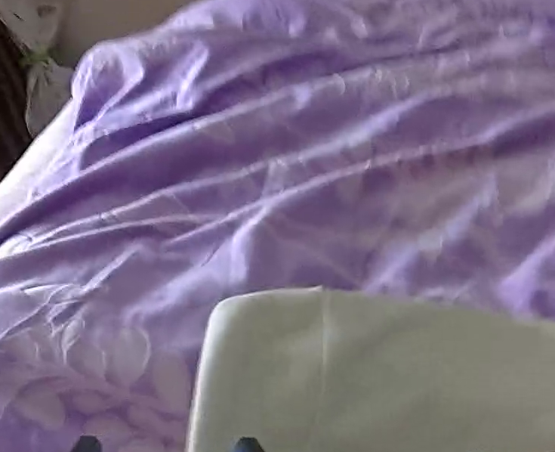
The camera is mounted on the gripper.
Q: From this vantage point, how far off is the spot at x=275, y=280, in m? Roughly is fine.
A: 0.36 metres
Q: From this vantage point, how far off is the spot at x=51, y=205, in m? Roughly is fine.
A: 0.46 metres
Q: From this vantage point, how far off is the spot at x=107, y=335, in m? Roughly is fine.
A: 0.33 metres
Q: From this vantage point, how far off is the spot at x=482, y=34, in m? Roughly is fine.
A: 0.61 metres
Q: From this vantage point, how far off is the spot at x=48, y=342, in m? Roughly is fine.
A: 0.33 metres
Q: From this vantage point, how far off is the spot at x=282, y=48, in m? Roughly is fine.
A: 0.59 metres
